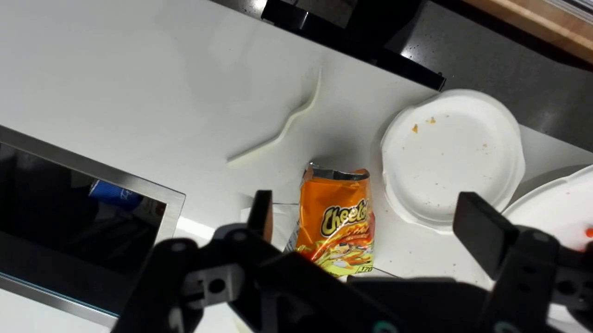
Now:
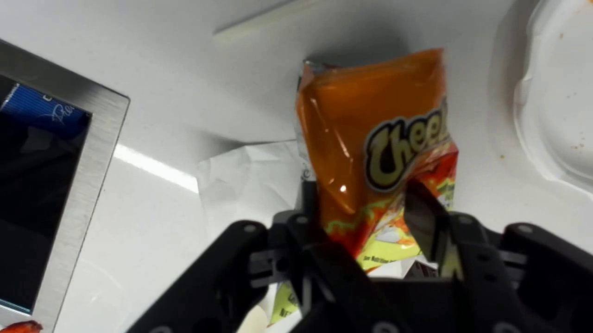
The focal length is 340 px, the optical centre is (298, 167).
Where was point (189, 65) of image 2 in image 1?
[215, 176]
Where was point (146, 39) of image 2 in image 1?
[194, 165]
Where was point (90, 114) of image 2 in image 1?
[165, 204]
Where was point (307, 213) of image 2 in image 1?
on the gripper
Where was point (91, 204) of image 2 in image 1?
hidden
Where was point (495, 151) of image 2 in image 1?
[381, 208]
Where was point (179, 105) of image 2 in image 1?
[211, 196]
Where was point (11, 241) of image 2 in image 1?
[120, 276]
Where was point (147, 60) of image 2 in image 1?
[194, 175]
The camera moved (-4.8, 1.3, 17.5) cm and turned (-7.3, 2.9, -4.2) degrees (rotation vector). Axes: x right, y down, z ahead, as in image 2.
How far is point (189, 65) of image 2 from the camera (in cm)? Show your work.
Same point in image 1: (215, 176)
Lens distortion: small
Corrected for the turn = (215, 176) rotated by (7.3, -2.9, 4.2) degrees = (197, 126)
Shift in y = 126 - 65 = 61 px
Pixels from centre = 126 - 167 = -41 px
Depth = (focal length · move down - pixels from centre · move ahead) / shift = (340 · 1.3 - (-41) · 17.5) / 61 = (442 - (-717.5)) / 61 = 1159.5 / 61 = 19.0 cm
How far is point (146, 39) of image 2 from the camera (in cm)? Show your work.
Same point in image 1: (194, 165)
Lens distortion: small
Corrected for the turn = (194, 165) rotated by (7.3, -2.9, 4.2) degrees = (176, 113)
Shift in y = 113 - 39 = 74 px
Pixels from centre = 113 - 167 = -54 px
Depth = (focal length · move down - pixels from centre · move ahead) / shift = (340 · 1.3 - (-54) · 17.5) / 74 = (442 - (-945)) / 74 = 1387 / 74 = 18.7 cm
